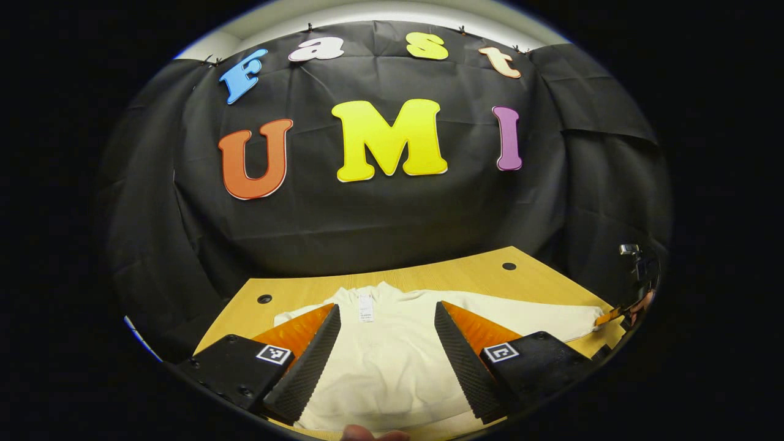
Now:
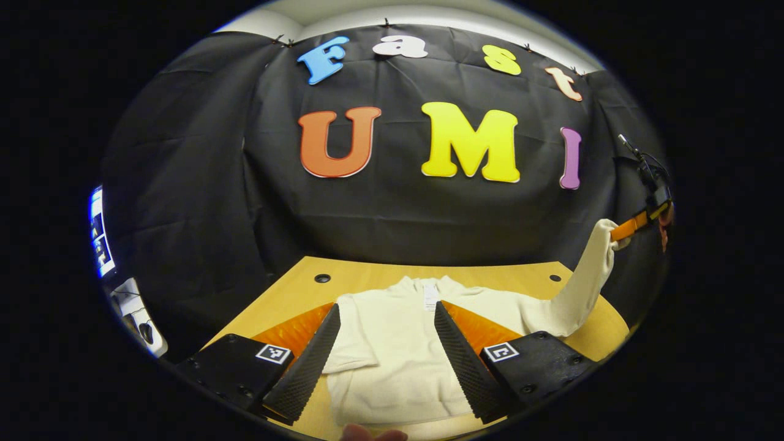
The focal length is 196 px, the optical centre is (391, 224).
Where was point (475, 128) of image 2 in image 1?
[391, 123]
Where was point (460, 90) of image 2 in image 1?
[376, 85]
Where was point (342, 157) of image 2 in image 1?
[261, 175]
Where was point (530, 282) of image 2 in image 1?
[480, 275]
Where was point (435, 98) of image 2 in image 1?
[347, 98]
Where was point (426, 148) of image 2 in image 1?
[340, 153]
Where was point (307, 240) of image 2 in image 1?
[247, 263]
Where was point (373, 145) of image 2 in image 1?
[288, 158]
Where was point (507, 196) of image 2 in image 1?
[437, 188]
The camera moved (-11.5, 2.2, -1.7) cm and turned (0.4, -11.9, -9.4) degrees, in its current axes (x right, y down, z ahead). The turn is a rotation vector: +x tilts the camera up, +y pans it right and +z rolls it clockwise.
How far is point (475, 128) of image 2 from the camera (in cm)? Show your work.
Match in image 1: (391, 123)
Lens distortion: too large to triangulate
Estimated depth ≈ 56.3 cm
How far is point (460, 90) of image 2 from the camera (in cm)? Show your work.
Match in image 1: (376, 85)
Lens distortion: too large to triangulate
Estimated depth ≈ 51.9 cm
